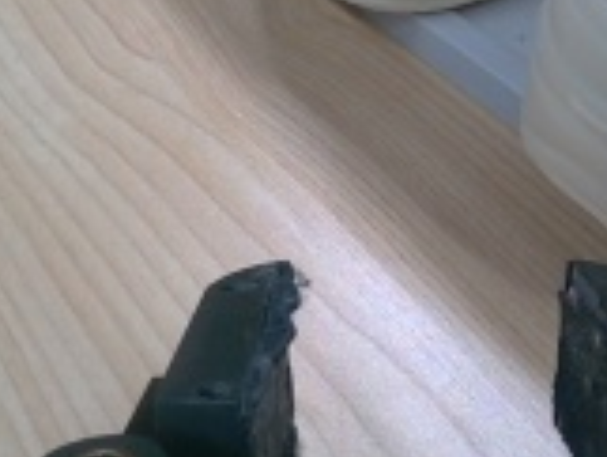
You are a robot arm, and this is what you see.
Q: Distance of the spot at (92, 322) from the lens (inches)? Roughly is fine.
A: Approx. 8 inches
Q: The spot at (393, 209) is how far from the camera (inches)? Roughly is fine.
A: Approx. 8 inches
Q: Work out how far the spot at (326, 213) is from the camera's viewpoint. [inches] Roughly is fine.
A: Approx. 8 inches
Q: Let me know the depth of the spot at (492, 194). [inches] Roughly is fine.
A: Approx. 8 inches
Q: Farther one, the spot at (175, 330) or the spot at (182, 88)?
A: The spot at (182, 88)
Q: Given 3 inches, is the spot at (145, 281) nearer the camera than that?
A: No
